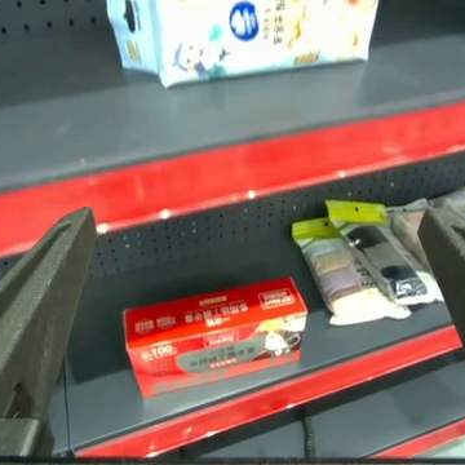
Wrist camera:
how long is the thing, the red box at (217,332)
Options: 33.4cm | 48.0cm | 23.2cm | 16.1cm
23.2cm
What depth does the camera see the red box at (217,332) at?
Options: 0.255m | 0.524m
0.524m
